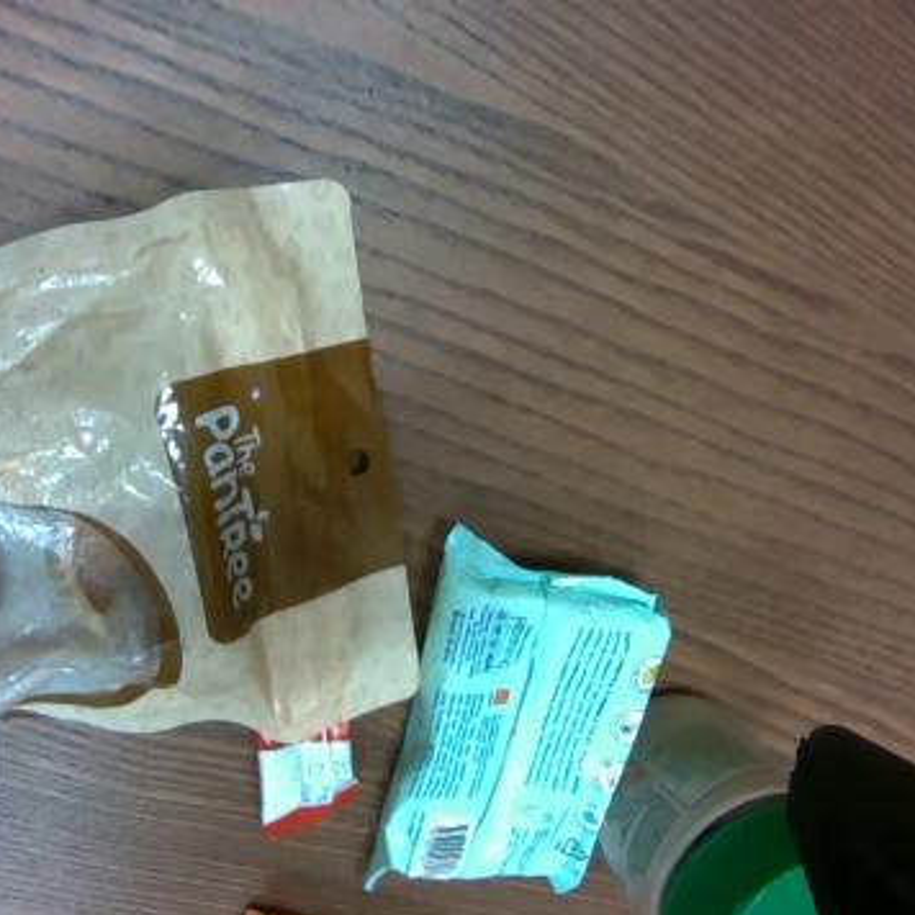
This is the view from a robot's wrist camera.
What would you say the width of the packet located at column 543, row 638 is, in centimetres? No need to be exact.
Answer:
roughly 7 centimetres
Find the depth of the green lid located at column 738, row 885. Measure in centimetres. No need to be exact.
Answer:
roughly 22 centimetres
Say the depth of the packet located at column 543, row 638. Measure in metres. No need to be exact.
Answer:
roughly 0.25 metres
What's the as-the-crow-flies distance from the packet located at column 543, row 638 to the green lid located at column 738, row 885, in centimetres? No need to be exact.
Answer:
roughly 8 centimetres
